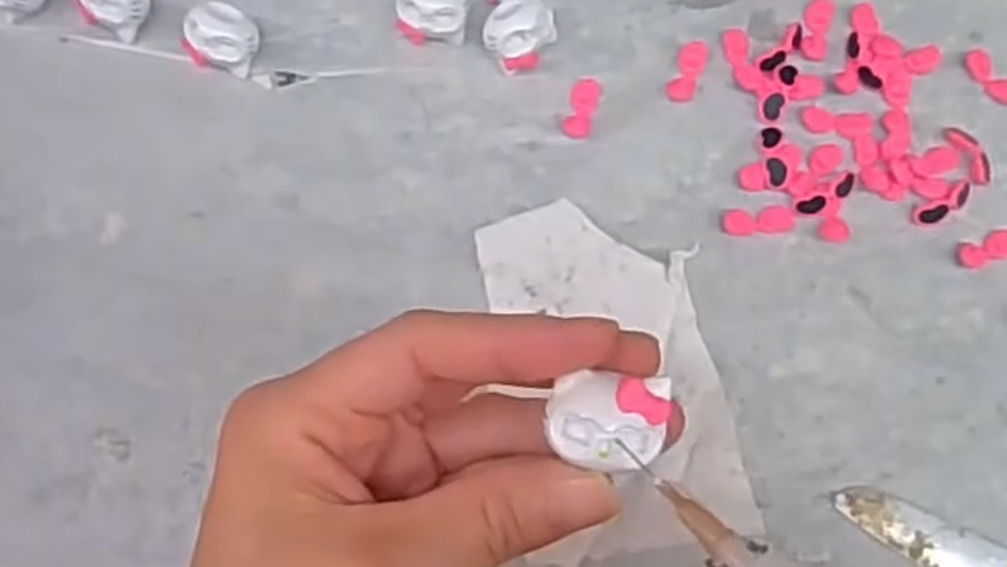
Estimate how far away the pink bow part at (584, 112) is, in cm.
35.9
